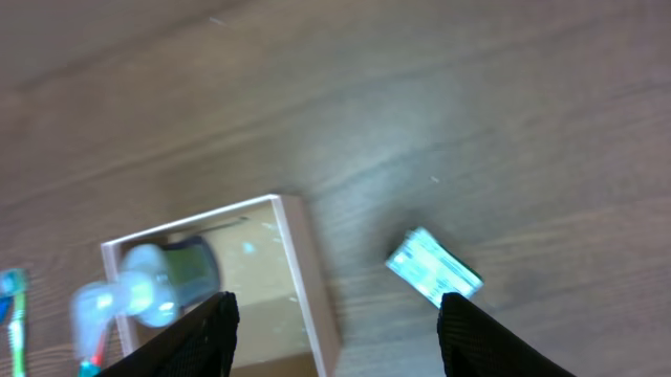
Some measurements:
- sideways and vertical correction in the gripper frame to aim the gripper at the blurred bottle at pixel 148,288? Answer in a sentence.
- To line the gripper up with the blurred bottle at pixel 148,288 in its own frame, it should move 17.3 cm to the left and 14.6 cm down.
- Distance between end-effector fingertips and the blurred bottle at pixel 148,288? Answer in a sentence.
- Right now, the blurred bottle at pixel 148,288 is 28.6 cm from the gripper tips.
